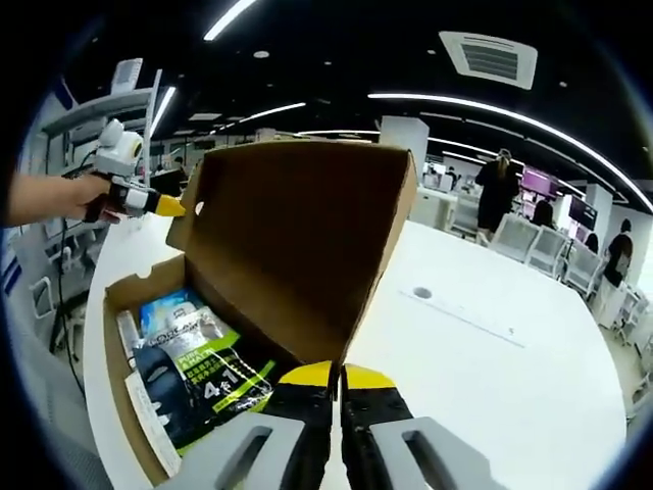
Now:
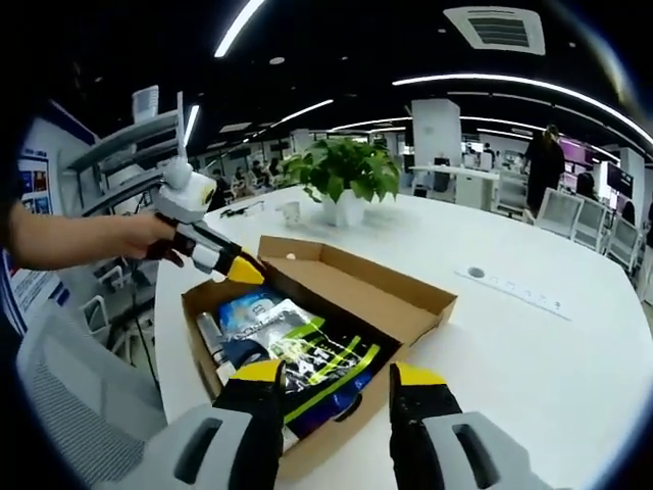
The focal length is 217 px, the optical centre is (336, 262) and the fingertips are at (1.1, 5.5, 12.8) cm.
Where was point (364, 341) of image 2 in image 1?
[278, 368]
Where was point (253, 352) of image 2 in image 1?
[161, 364]
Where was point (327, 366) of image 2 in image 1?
[234, 393]
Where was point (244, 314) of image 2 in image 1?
[164, 317]
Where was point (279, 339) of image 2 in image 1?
[188, 352]
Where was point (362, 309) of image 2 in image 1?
[275, 329]
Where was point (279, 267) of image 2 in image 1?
[201, 268]
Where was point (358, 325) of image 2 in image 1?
[270, 347]
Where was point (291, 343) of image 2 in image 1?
[200, 359]
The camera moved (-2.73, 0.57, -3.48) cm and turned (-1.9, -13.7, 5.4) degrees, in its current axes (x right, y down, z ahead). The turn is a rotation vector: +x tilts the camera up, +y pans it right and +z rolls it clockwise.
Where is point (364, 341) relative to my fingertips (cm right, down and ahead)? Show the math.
Match in image 1: (278, 368)
Lens distortion: too large to triangulate
Depth by eye ≈ 20.6 cm
Right of the camera ≈ 2.9 cm
Down from the camera ≈ 7.9 cm
Offset = (right, down, depth) - fingertips = (2.9, 7.9, 20.6) - (1.1, 5.5, 12.8) = (1.8, 2.4, 7.8) cm
Between the fingers? no
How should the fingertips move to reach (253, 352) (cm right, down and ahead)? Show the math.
Match in image 1: (161, 364)
Lens distortion: too large to triangulate
Depth by eye ≈ 20.3 cm
Right of the camera ≈ -8.8 cm
Down from the camera ≈ 9.6 cm
Offset = (right, down, depth) - fingertips = (-8.8, 9.6, 20.3) - (1.1, 5.5, 12.8) = (-9.9, 4.1, 7.5) cm
Between the fingers? no
